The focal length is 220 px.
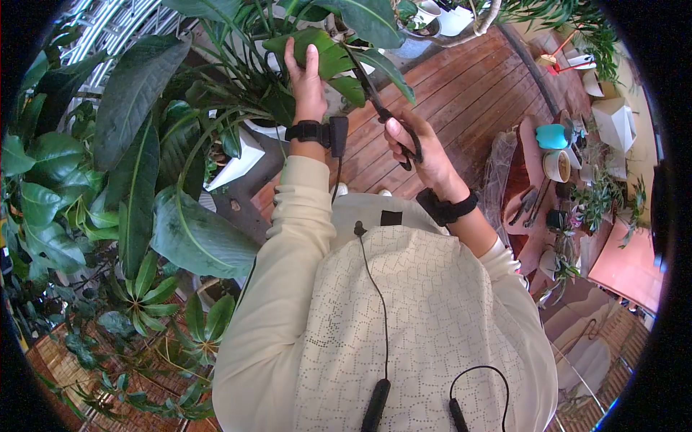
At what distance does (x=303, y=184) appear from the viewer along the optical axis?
31.6 centimetres

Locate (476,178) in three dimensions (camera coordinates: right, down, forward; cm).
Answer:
(98.4, -26.1, 126.3)

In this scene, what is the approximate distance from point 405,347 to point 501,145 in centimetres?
150.0

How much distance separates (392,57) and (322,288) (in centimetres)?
152.8

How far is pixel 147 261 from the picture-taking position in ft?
1.651

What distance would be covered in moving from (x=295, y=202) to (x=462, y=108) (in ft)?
4.836

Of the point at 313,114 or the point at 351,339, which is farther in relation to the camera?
the point at 313,114

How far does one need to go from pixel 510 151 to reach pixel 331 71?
132.9 centimetres

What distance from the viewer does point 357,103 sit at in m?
0.297

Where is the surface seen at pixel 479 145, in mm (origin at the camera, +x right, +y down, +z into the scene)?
(1024, -492, 1226)

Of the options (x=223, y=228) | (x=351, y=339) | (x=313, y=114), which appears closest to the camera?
(x=351, y=339)

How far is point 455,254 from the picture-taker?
29.4 centimetres

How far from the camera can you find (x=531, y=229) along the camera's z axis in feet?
2.841

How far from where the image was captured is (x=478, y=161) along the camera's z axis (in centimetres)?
124.4

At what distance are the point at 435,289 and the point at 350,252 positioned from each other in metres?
0.123

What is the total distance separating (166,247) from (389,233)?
1.228 ft

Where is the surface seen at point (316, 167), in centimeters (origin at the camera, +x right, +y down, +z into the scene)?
(-2.3, -7.4, 33.0)

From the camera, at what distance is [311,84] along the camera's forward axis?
30.4cm

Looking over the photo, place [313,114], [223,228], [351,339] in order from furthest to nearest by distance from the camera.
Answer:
[313,114] > [223,228] > [351,339]

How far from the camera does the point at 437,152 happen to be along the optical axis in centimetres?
25.5

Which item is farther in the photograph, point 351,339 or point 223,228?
point 223,228

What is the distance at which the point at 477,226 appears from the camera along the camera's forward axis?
0.906 ft
